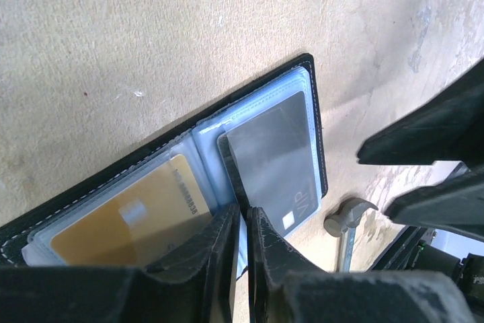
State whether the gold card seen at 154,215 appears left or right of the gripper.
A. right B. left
B
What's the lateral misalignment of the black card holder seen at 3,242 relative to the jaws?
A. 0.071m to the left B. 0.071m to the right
A
